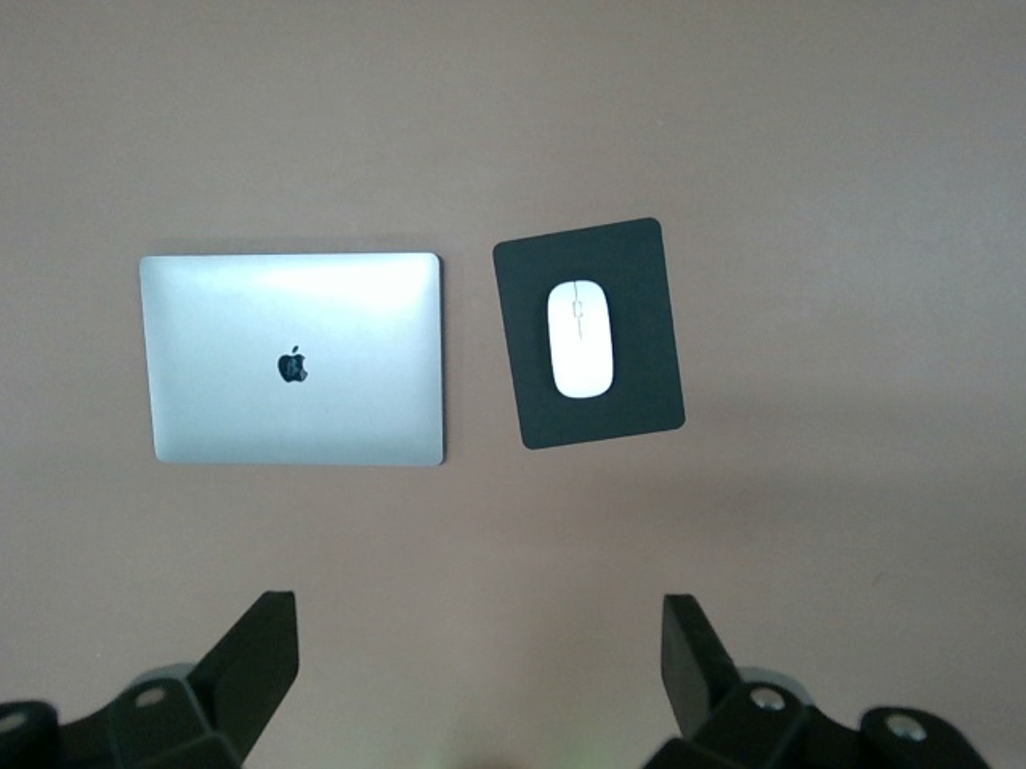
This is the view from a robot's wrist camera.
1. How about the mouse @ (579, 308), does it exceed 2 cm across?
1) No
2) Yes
2) Yes
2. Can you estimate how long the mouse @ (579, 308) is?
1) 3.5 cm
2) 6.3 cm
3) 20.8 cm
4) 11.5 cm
4) 11.5 cm
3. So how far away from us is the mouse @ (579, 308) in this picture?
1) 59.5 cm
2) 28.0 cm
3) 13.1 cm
1) 59.5 cm
